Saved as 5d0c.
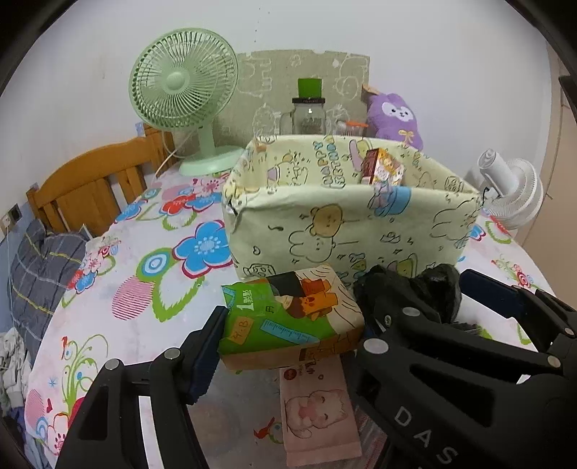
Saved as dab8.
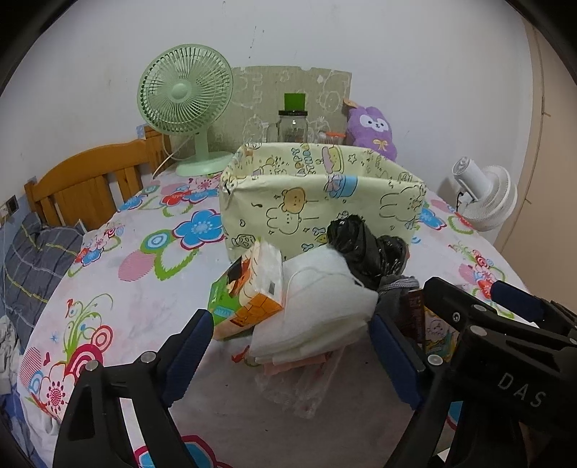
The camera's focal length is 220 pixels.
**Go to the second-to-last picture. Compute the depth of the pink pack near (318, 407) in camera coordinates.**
About 9.8 centimeters

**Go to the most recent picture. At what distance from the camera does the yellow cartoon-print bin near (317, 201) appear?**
About 18.2 centimeters

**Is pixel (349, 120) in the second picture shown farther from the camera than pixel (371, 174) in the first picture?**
Yes

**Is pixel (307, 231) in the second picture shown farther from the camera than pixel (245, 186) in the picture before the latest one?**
Yes

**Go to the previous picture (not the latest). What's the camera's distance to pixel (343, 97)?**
About 47.8 centimeters

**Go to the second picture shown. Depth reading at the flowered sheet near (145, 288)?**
About 19.7 centimeters

